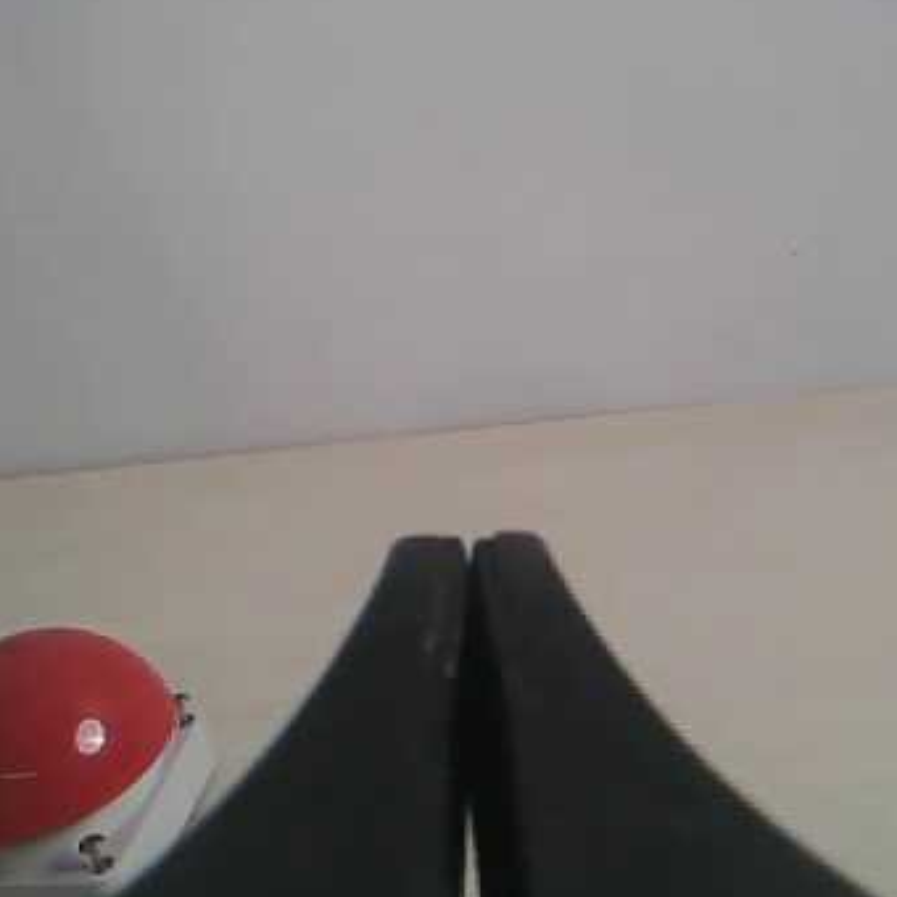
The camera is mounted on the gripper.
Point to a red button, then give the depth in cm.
(40, 734), 41.1 centimeters
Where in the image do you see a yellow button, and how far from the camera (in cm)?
I'd need a view that shows the yellow button, and this one doesn't.
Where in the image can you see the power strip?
I can't spot any power strip.
